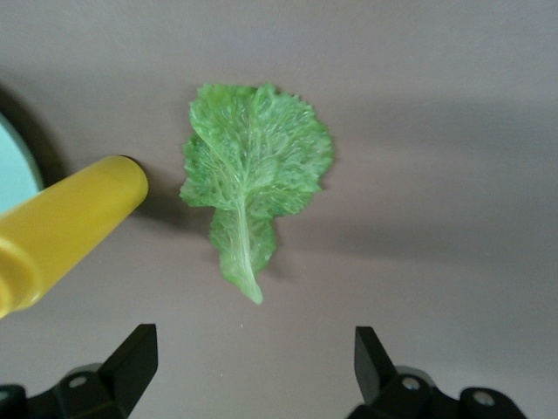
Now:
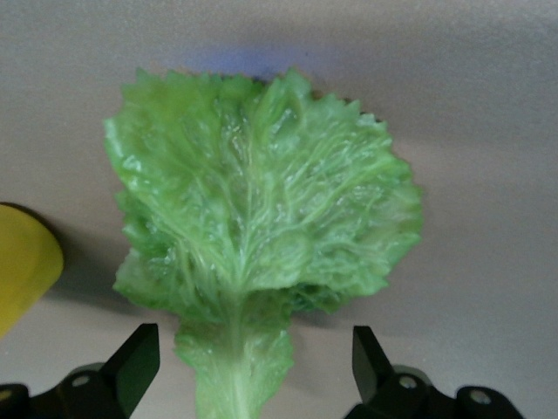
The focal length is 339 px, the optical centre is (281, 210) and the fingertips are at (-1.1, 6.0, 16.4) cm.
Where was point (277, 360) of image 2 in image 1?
[266, 241]
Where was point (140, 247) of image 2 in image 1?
[192, 176]
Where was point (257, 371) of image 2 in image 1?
[255, 246]
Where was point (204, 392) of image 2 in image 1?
[225, 257]
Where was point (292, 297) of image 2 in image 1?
[271, 191]
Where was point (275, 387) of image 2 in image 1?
[266, 260]
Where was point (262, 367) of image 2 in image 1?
[258, 245]
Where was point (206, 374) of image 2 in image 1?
[226, 246]
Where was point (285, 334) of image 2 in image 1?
[270, 228]
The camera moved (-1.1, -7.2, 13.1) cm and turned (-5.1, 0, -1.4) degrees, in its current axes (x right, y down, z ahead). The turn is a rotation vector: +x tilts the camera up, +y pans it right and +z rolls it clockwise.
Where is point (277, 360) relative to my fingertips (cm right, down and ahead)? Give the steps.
Match in image 1: (266, 241)
Lens distortion: small
Corrected for the turn = (266, 241) rotated by (5.1, 0, 1.4) degrees = (266, 210)
Shift in y = 210 - 360 = -150 px
Pixels from centre = 210 - 210 = 0 px
Depth = (focal length × move down - pixels from centre × move ahead) / shift = (339 × (-7.2) - 0 × 13.1) / (-150) = (-2440.8 - 0) / (-150) = -2440.8 / (-150) = 16.3 cm
Right of the camera = (x - centre x) × depth / focal length = (277 - 281) × 16.3 / 339 = -0.2 cm
Down from the camera = (y - centre y) × depth / focal length = (360 - 210) × 16.3 / 339 = 7.2 cm
From the fingertips = (right, down, depth) - fingertips = (-0.2, 7.2, 16.3) - (-1.1, 6.0, 16.4) = (0.9, 1.2, -0.1) cm
Would the fingertips close on that exact spot? maybe
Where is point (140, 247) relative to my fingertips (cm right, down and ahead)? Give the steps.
Match in image 1: (192, 176)
Lens distortion: small
Corrected for the turn = (192, 176) rotated by (5.1, 0, 1.4) degrees = (192, 143)
Shift in y = 143 - 247 = -104 px
Pixels from centre = 143 - 210 = -67 px
Depth = (focal length × move down - pixels from centre × move ahead) / shift = (339 × (-7.2) - (-67) × 13.1) / (-104) = (-2440.8 - (-877.7)) / (-104) = -1563.1 / (-104) = 15.0 cm
Right of the camera = (x - centre x) × depth / focal length = (140 - 281) × 15.0 / 339 = -6.2 cm
Down from the camera = (y - centre y) × depth / focal length = (247 - 210) × 15.0 / 339 = 1.6 cm
From the fingertips = (right, down, depth) - fingertips = (-6.2, 1.6, 15.0) - (-1.1, 6.0, 16.4) = (-5.1, -4.4, -1.4) cm
Would the fingertips close on that exact spot? no
